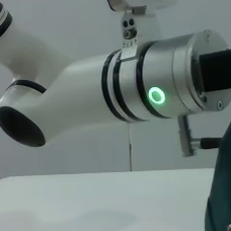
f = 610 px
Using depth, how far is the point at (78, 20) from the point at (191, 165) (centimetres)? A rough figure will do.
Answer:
approx. 43 centimetres
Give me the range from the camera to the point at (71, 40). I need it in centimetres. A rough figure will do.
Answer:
approx. 142 centimetres
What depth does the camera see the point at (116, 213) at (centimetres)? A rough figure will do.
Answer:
approx. 66 centimetres
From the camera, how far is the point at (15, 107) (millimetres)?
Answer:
approx. 498 millimetres
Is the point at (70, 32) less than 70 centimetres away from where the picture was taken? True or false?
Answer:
false
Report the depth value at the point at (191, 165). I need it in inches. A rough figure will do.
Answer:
approx. 58 inches
